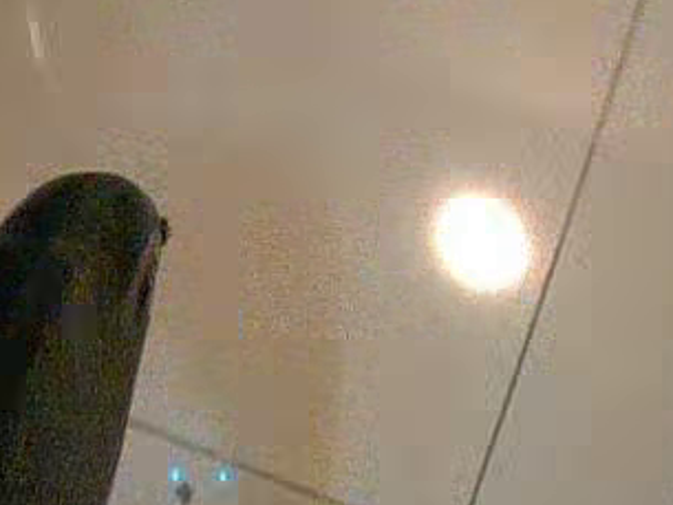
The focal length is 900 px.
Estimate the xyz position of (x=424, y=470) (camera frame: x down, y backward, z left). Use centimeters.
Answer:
(15.7, -66.8, -6.5)

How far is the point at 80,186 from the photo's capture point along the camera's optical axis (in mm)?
99

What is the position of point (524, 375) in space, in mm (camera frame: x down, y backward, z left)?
(92, -679, -141)

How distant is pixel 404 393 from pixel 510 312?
101 millimetres

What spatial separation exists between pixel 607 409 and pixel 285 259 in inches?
10.53

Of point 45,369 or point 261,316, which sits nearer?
point 45,369

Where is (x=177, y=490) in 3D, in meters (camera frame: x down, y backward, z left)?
(0.167, -0.662, 0.111)

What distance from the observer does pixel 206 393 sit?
2.186 ft

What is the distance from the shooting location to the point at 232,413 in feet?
2.185

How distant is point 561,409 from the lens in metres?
0.678

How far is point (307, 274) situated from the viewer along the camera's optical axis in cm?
68.1

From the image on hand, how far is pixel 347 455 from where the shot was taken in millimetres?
667

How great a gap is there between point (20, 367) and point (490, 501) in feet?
2.086

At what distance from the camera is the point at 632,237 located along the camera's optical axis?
69.6 cm

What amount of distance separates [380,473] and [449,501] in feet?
0.176

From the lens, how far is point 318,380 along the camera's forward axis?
0.672 m

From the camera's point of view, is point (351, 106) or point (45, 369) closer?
point (45, 369)

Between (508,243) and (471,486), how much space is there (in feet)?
0.595

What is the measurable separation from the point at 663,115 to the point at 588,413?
246mm

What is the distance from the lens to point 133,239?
9.6 centimetres
